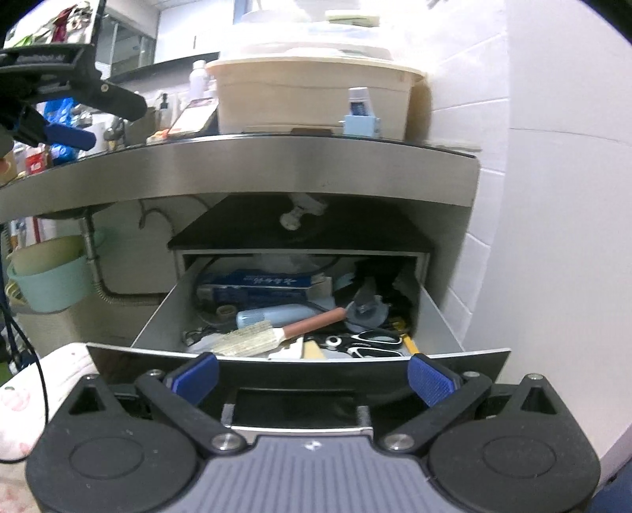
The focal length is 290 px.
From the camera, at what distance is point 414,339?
1.619ft

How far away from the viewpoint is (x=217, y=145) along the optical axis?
331 mm

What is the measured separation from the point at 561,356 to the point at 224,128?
0.638 meters

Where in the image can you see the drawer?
[154, 320]

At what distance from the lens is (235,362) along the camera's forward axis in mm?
257

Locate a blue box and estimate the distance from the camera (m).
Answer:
(257,282), 0.539 m

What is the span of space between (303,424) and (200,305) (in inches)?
13.74

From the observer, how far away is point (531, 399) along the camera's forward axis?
7.3cm

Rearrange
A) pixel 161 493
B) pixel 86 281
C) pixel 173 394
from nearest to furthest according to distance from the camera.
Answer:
pixel 161 493 < pixel 173 394 < pixel 86 281

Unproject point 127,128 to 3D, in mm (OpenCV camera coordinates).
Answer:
(-595, -496, 682)

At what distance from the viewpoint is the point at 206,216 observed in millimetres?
662

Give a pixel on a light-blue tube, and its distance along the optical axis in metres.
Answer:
(277, 316), 0.486 metres

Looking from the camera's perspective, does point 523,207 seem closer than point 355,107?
Yes

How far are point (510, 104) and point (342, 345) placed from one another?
43.8 centimetres

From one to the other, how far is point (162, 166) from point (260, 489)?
16.09 inches

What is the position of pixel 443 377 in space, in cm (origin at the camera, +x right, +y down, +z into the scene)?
(4.5, 3.3, 9.4)

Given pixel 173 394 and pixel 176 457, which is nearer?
pixel 176 457

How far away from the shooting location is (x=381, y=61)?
427 millimetres

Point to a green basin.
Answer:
[51,280]

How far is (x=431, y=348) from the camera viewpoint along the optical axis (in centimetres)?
42.5

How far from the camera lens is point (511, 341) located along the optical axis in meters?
0.290
